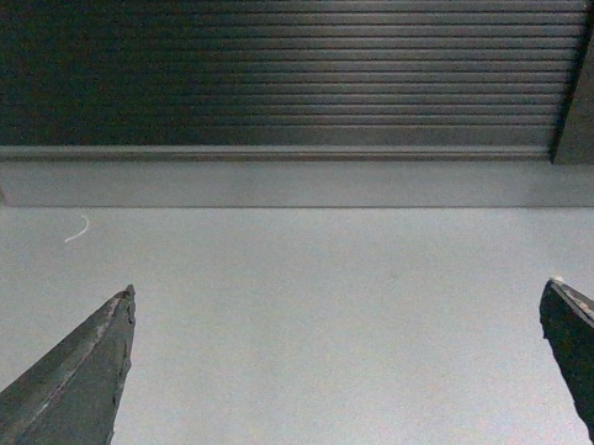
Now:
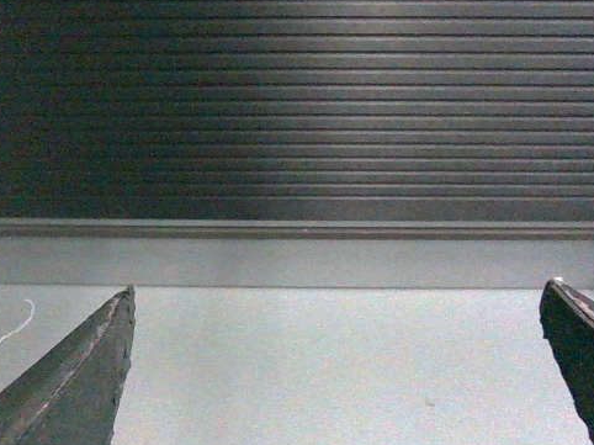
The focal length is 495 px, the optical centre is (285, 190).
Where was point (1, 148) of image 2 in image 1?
[70, 89]
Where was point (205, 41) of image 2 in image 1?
[226, 3]
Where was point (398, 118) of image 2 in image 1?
[370, 63]
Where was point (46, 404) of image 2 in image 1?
on the gripper
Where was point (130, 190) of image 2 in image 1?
[166, 122]
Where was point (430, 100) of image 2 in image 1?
[393, 48]
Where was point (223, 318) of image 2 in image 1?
[237, 227]
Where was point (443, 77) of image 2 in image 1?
[401, 30]
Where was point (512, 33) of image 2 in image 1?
out of view
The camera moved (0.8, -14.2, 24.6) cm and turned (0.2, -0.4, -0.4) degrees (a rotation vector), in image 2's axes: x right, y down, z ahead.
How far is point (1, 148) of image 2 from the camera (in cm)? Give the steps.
Same point in image 1: (70, 89)
Lens distortion: small
Corrected for the turn = (70, 89) rotated by (-0.2, 0.4, 0.4) degrees = (75, 90)
Shift in x = 75 − 1 = 74 px
Pixels from centre = 75 − 285 = -210 px
Depth = (focal length × move right − pixels from centre × move ahead) ÷ shift = (495 × 0.8 − (-210) × 24.6) ÷ 74 = (396 − (-5166)) ÷ 74 = 5562 ÷ 74 = 75.2 cm
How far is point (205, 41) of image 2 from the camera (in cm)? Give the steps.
Same point in image 1: (226, 3)
Lens distortion: small
Corrected for the turn = (226, 3) rotated by (-0.2, 0.4, 0.4) degrees = (231, 5)
Shift in y = 5 − 41 = -36 px
Pixels from centre = 5 − 190 = -185 px
Depth = (focal length × move down − pixels from centre × move ahead) ÷ shift = (495 × (-14.2) − (-185) × 24.6) ÷ (-36) = (-7029 − (-4551)) ÷ (-36) = -2478 ÷ (-36) = 68.8 cm
